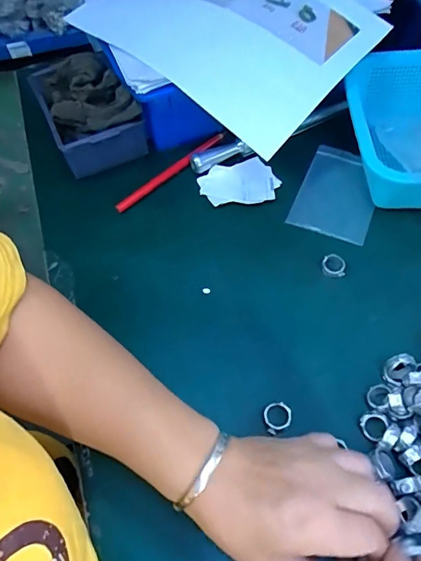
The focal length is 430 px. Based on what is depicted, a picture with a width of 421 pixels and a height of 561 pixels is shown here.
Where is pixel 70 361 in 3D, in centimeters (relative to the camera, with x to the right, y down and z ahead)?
(-9.3, 5.4, 28.4)

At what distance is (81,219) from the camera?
1.504 feet

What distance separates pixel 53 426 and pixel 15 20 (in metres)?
2.635

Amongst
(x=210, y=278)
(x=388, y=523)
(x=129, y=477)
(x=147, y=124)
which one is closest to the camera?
(x=388, y=523)

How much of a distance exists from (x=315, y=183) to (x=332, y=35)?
0.150m

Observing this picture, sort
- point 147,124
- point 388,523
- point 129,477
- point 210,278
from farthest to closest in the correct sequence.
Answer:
point 147,124 > point 210,278 > point 129,477 > point 388,523

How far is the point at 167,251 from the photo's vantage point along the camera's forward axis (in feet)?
1.421

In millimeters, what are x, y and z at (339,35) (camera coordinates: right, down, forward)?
(132, -251, 438)

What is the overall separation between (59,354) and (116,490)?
11.5 centimetres

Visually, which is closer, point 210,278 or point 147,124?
point 210,278

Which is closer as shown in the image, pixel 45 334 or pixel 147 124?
pixel 45 334

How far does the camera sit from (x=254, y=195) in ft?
1.493

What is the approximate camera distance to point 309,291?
1.307 ft

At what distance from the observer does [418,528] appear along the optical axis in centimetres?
27.5

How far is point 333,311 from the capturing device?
0.387 metres

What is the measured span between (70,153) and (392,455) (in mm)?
406

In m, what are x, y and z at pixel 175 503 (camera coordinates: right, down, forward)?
(-0.022, 0.139, 0.268)

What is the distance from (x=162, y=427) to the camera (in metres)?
0.281

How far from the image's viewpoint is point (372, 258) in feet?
1.357

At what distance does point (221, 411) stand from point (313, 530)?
12.1 cm

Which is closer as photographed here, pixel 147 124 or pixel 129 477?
pixel 129 477

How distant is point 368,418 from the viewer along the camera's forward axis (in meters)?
0.324

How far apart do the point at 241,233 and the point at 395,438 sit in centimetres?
23.0
